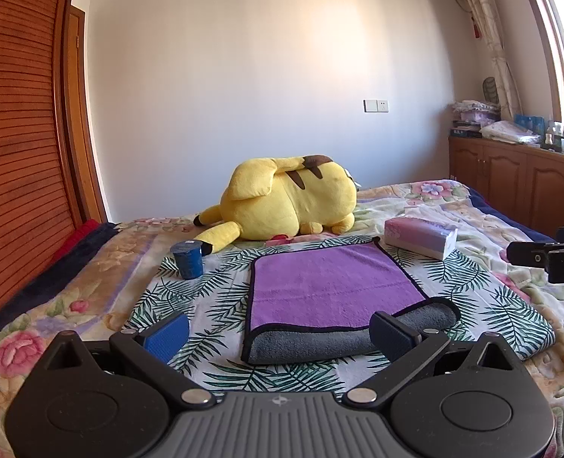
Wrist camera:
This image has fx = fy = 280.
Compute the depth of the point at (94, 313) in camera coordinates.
45.1cm or so.
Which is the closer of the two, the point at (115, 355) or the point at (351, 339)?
The point at (115, 355).
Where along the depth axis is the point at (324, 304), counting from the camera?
Depth: 42.5cm.
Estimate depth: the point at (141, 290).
Depth: 53.8cm.
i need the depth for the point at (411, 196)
About 101.5cm from the camera.
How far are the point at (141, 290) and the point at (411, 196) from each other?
Around 97.6cm.
